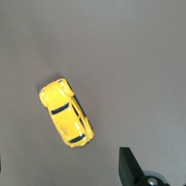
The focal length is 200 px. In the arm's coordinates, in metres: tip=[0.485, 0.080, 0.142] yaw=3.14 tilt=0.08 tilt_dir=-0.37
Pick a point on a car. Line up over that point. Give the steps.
Car: at (67, 120)
Spot straight below the gripper: (71, 114)
Offset right in the picture ≈ -0.006 m
Offset up in the picture ≈ -0.008 m
Picture right, in the arm's axes = (cos(yaw), sin(yaw)) = (cos(3.14), sin(3.14)) = (-1.000, 0.002)
Picture up, in the arm's axes = (-sin(yaw), cos(yaw)) = (-0.002, -1.000)
Move = offset right · picture right + offset up · picture up = -0.006 · (-1.000, 0.002) + (-0.008) · (-0.002, -1.000) = (0.006, 0.008) m
Goal = tip + move = (0.485, 0.080) + (0.006, 0.008) = (0.491, 0.088) m
Length of the move = √(0.006² + 0.008²) = 0.010 m
Lined up before the move (within 0.02 m)? 0.010 < 0.02, so yes
